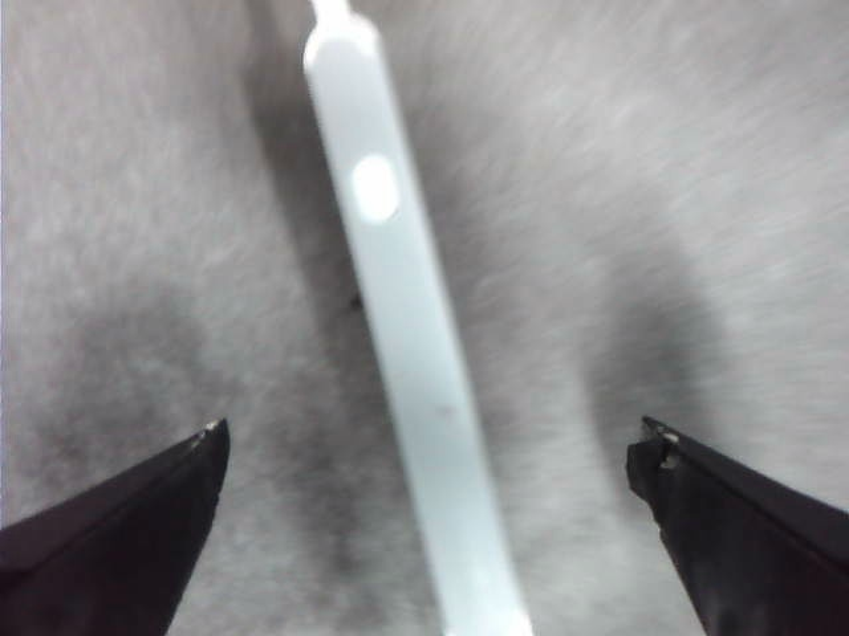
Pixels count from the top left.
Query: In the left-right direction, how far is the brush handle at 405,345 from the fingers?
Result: Around 0.3 inches to the left.
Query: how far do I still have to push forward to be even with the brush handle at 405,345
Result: About 1.3 inches.
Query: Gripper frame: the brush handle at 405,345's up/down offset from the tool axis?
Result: It's 0.4 inches up.
